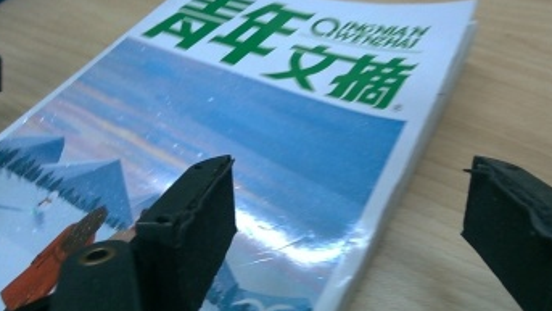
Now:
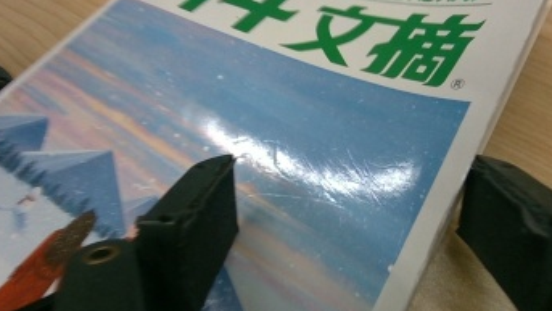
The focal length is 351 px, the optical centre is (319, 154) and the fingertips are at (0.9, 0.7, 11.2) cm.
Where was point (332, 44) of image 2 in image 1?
[302, 74]
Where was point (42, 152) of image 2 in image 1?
[59, 164]
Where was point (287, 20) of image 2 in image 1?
[266, 55]
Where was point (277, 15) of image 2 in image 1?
[258, 51]
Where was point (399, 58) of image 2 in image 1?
[355, 87]
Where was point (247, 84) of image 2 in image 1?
[233, 105]
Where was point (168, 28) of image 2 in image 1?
[166, 62]
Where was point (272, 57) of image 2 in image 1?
[254, 84]
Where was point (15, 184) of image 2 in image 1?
[35, 190]
